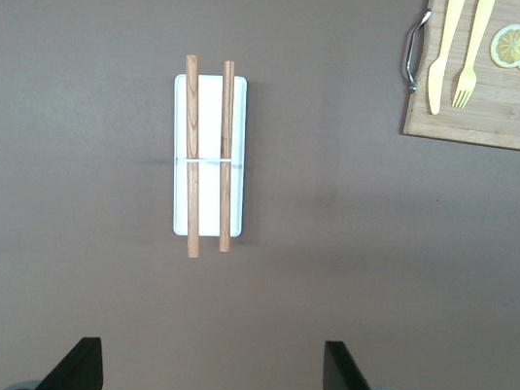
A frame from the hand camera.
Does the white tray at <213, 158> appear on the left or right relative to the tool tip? left
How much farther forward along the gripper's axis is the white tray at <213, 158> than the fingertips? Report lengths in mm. 364
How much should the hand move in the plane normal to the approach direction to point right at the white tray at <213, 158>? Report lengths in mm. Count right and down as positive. -23, -116
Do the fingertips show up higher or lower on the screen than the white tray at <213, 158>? lower
